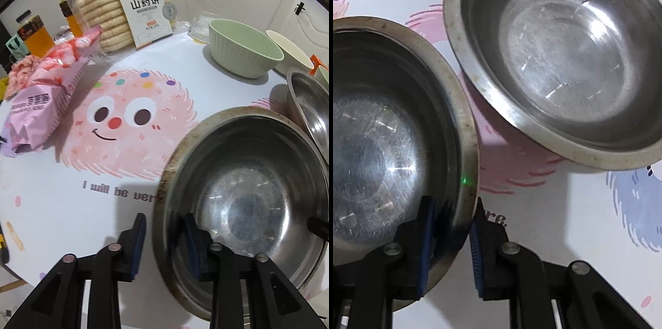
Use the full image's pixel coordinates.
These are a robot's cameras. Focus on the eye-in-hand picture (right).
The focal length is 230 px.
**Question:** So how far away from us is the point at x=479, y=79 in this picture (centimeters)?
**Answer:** 10.5

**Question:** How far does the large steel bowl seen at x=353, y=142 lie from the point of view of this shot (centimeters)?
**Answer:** 14.4

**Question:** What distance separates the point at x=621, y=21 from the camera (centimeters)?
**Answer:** 15.7

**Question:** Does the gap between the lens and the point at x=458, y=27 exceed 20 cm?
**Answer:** No.

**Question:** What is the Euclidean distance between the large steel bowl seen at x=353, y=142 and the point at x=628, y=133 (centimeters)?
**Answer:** 19.1

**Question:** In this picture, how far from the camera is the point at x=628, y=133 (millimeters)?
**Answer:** 137

